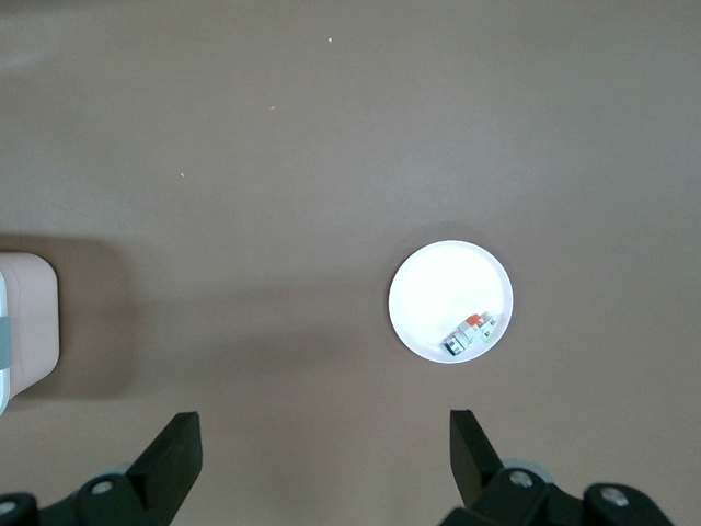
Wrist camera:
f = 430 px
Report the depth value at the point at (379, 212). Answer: Roughly 25.0 inches from the viewpoint.
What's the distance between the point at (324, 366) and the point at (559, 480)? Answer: 16.4 inches
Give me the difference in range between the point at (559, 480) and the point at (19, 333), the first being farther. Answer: It's 5.1 inches farther away.
